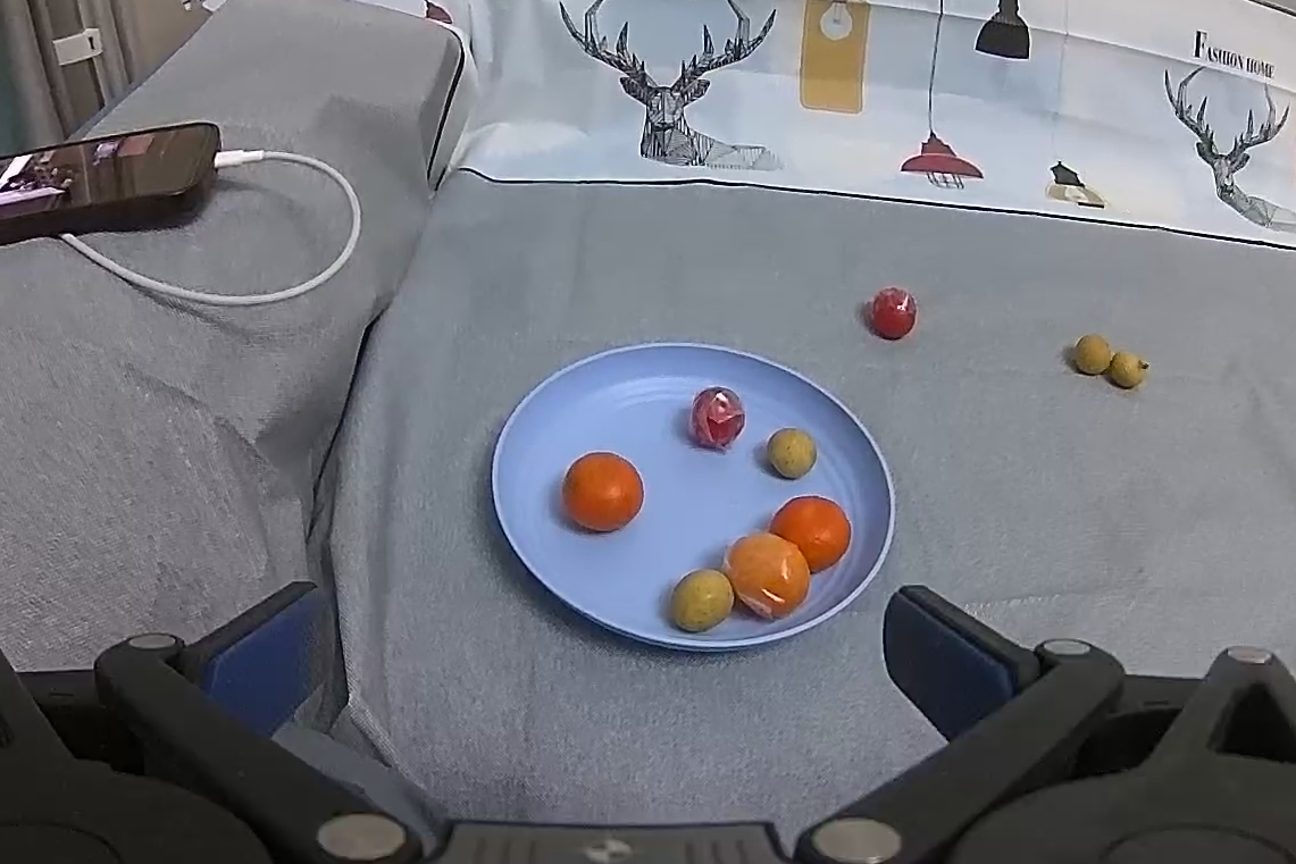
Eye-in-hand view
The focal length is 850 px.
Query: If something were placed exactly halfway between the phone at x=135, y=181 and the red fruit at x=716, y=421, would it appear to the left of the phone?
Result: No.
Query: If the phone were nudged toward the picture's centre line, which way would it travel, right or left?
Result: Right.
